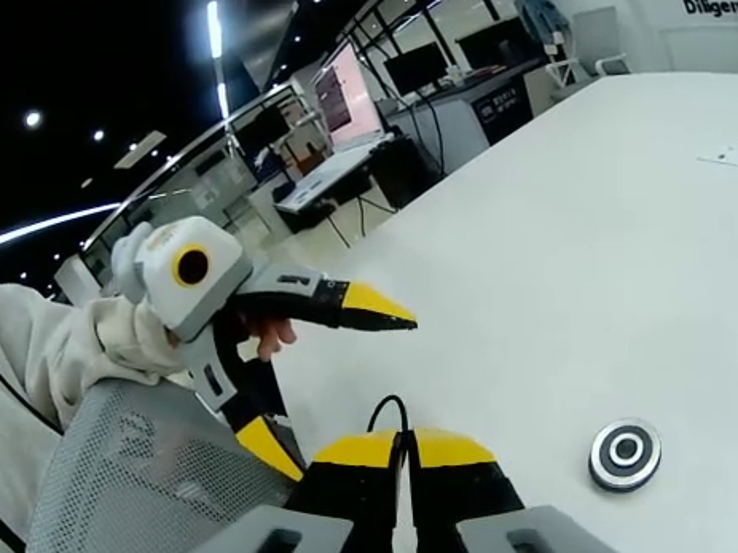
- distance camera the point at (x=407, y=93)
Tell me briefly.
- About 2.38 m from the camera.
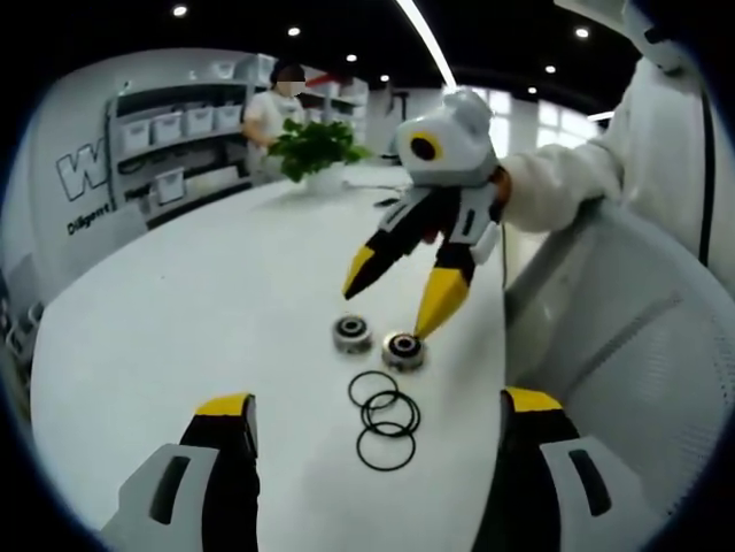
- distance camera the point at (x=431, y=461)
Tell me briefly.
- About 0.14 m from the camera.
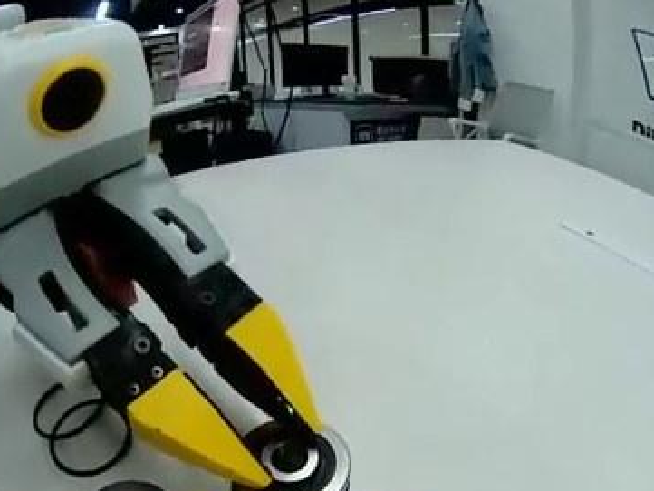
- distance camera the point at (x=499, y=124)
Tell me briefly.
- About 2.17 m from the camera.
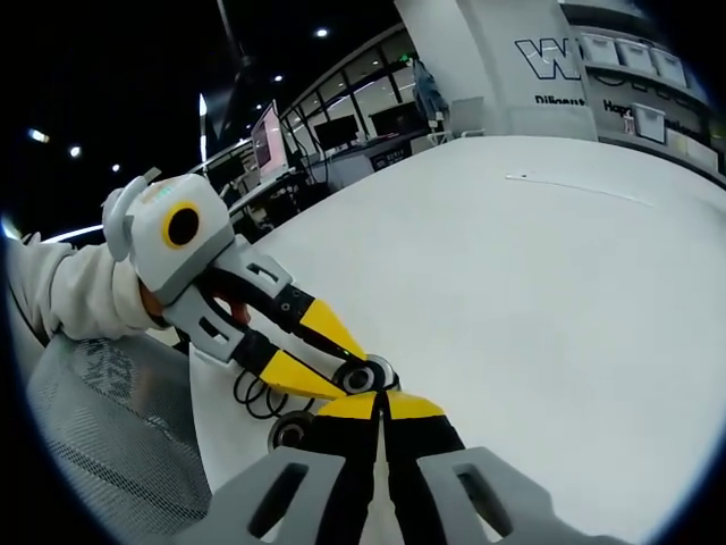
- distance camera the point at (x=322, y=112)
Tell me briefly.
- About 4.03 m from the camera.
